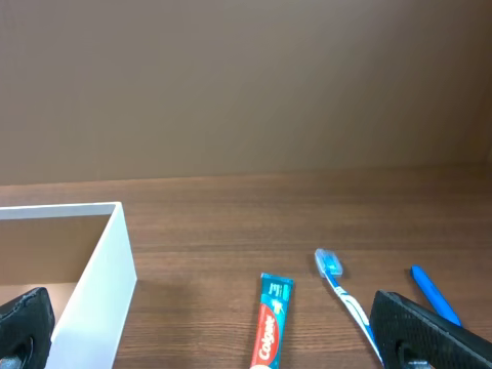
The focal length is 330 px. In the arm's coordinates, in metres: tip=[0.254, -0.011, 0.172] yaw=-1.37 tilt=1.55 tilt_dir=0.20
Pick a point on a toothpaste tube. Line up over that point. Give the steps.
Toothpaste tube: pixel (277, 285)
Where the gripper would land: below the picture
Offset right in the picture ≈ 0.050 m
Offset up in the picture ≈ 0.198 m
Picture right, in the arm's axes = (cos(yaw), sin(yaw)) = (cos(-1.37), sin(-1.37)) = (0.199, -0.980)
Picture up, in the arm's axes = (-sin(yaw), cos(yaw)) = (0.980, 0.199)
Move = offset right * picture right + offset up * picture up = 0.050 * (0.199, -0.980) + 0.198 * (0.980, 0.199) = (0.204, -0.010) m
Goal = tip + move = (0.254, -0.011) + (0.204, -0.010) = (0.458, -0.021) m
Length of the move = sqrt(0.204^2 + (-0.010)^2) = 0.204 m
Lined up before moving (within 0.02 m)? 0.204 >= 0.02, so no
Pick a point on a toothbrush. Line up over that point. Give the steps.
Toothbrush: pixel (329, 265)
Where the gripper would land: below the picture
Offset right in the picture ≈ 0.113 m
Offset up in the picture ≈ 0.226 m
Picture right, in the arm's axes = (cos(yaw), sin(yaw)) = (cos(-1.37), sin(-1.37)) = (0.199, -0.980)
Picture up, in the arm's axes = (-sin(yaw), cos(yaw)) = (0.980, 0.199)
Move = offset right * picture right + offset up * picture up = 0.113 * (0.199, -0.980) + 0.226 * (0.980, 0.199) = (0.244, -0.066) m
Goal = tip + move = (0.254, -0.011) + (0.244, -0.066) = (0.498, -0.077) m
Length of the move = sqrt(0.244^2 + (-0.066)^2) = 0.253 m
Lined up before moving (within 0.02 m)? 0.253 >= 0.02, so no
